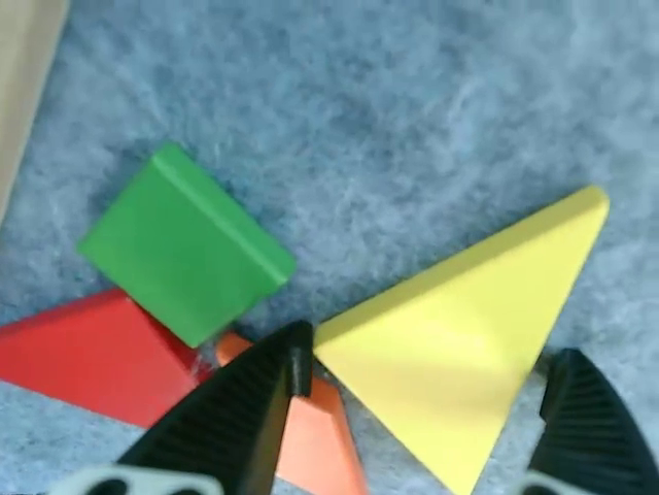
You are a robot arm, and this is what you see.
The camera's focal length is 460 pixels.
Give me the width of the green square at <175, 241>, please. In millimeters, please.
~34 mm
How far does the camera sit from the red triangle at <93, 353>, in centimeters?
~11.9 cm
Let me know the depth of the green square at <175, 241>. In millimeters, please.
~95 mm
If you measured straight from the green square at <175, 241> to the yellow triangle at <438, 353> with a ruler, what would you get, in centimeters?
~6.1 cm
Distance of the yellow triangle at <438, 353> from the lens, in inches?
~4.0 in
